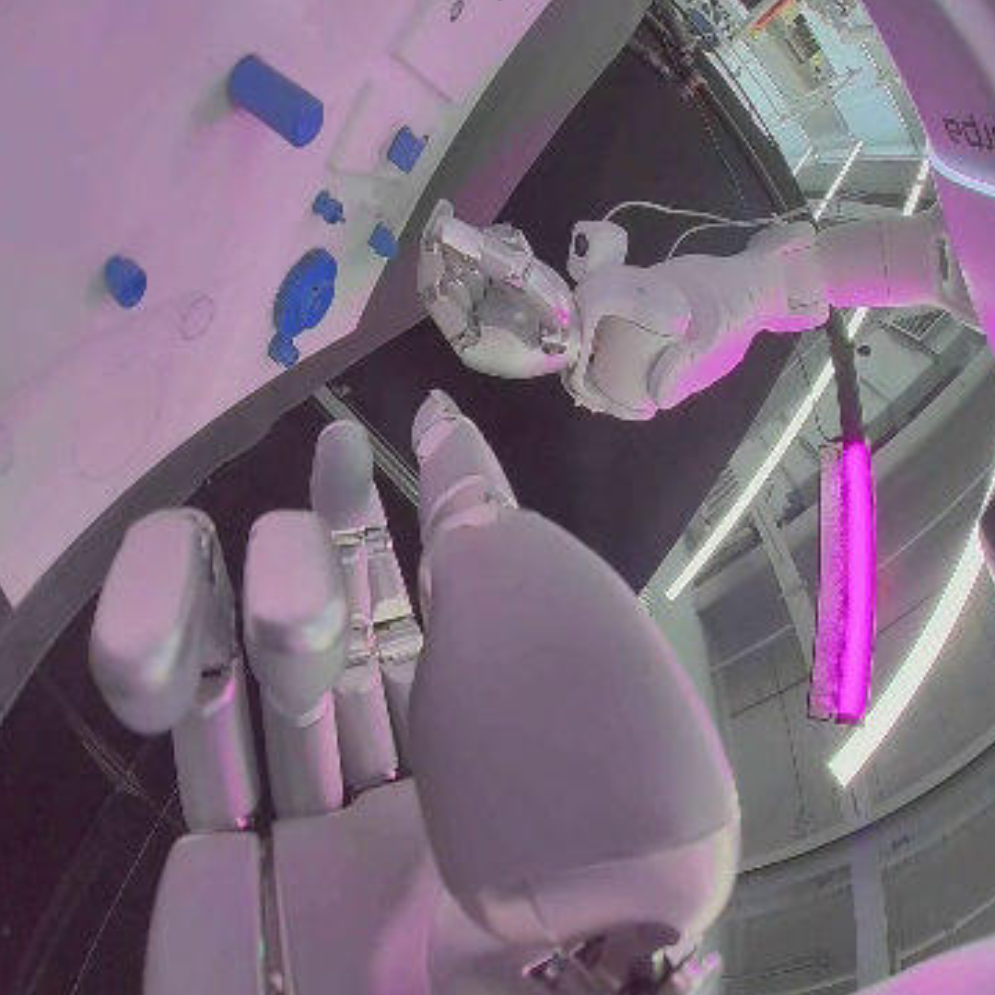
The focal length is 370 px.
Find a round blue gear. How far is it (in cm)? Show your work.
Pixel: (305, 297)
Edges: (285, 335), (326, 253)
Size in pixels = √((326 − 285)² + (335 − 253)²) = 92 px
True size ≈ 5.9 cm
Depth = focal length × true size / size in pixels = 370 × 5.9 / 92 = 23.7 cm
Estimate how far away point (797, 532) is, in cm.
245.9
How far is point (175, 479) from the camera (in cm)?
24.9
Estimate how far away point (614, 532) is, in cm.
138.6
